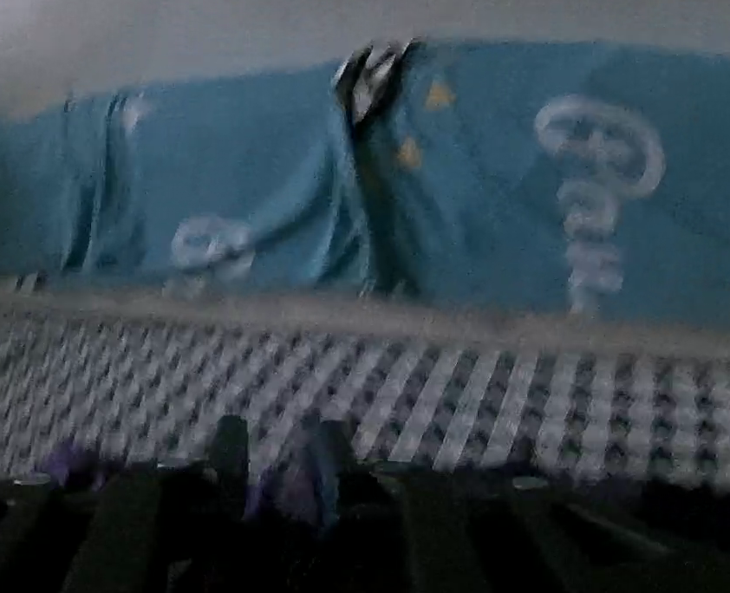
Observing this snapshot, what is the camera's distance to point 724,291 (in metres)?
0.361

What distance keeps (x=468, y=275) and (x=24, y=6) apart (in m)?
0.534

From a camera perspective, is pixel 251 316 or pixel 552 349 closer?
pixel 552 349

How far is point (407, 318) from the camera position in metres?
0.424

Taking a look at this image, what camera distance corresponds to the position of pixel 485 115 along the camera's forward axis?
1.297 ft

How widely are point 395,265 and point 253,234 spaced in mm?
112

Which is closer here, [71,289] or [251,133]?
[251,133]

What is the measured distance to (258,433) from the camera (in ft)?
1.176

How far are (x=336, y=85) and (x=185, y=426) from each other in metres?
0.244

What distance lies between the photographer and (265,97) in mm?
454

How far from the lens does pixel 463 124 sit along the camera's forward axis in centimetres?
40.1

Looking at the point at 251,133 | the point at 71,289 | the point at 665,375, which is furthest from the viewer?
the point at 71,289

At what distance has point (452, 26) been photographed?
0.467 metres

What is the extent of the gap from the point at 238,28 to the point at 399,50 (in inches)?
6.77

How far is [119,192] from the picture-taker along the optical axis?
20.08 inches

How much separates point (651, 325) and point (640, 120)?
12.5cm

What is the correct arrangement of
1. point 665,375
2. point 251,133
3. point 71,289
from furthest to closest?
point 71,289
point 251,133
point 665,375

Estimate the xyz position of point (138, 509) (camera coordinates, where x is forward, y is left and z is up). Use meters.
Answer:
(0.077, 0.029, -0.028)

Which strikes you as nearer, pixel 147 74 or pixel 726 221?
pixel 726 221

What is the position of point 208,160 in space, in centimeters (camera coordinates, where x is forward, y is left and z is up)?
(47.5, 11.8, 10.3)

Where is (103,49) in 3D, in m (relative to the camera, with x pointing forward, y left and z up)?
(0.567, 0.252, 0.244)

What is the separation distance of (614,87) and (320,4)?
25.2cm

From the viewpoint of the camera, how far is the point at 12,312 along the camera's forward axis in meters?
0.532
